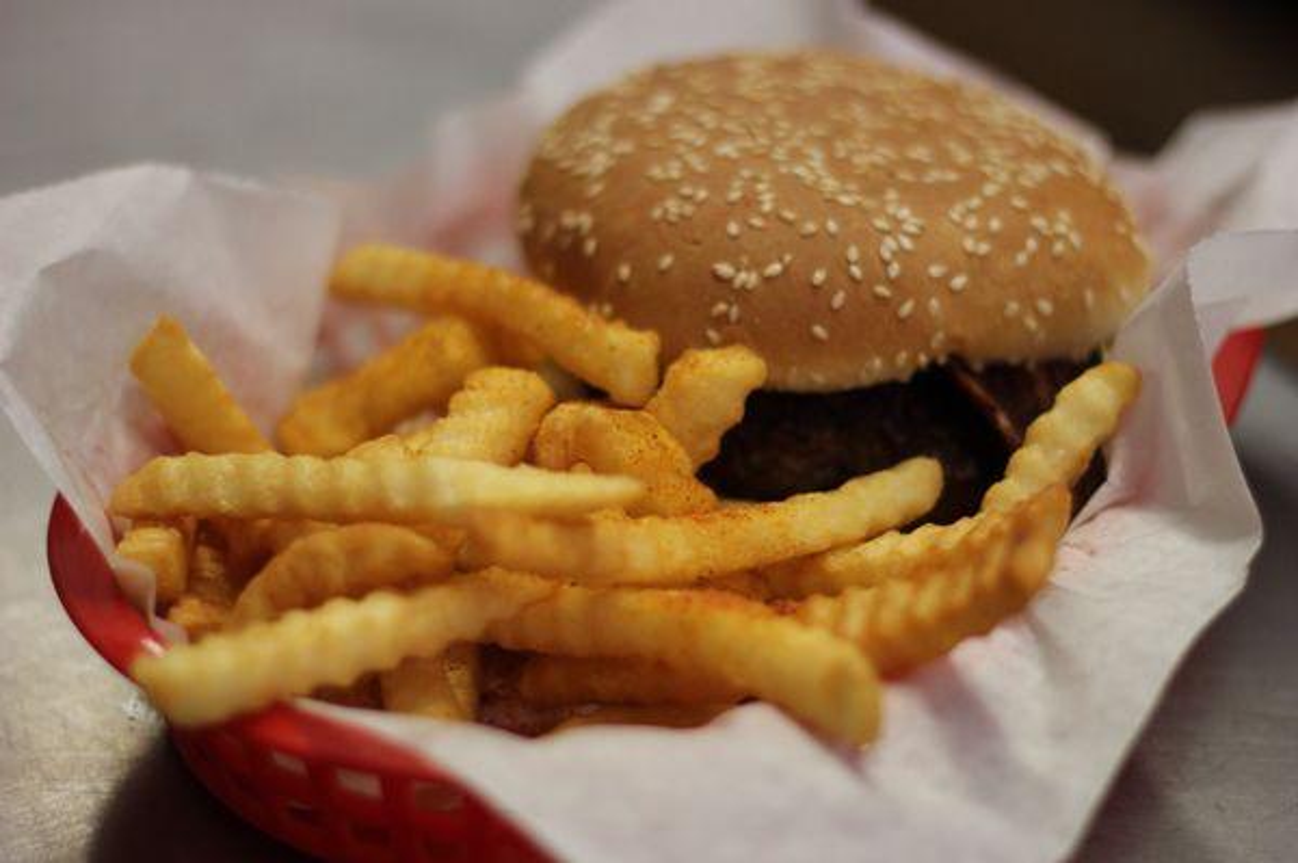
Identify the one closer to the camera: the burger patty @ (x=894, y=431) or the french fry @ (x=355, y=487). the french fry
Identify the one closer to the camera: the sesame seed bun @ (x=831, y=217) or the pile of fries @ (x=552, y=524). the pile of fries
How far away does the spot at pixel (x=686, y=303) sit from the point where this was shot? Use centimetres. approximately 38 centimetres
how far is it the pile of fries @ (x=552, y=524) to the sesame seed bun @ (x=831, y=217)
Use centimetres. approximately 10 centimetres
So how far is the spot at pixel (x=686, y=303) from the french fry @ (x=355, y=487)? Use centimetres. approximately 9 centimetres
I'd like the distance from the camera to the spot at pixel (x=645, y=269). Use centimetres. approximately 38 centimetres
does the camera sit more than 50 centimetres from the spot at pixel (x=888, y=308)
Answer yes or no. no
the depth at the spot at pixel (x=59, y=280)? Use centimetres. approximately 36 centimetres
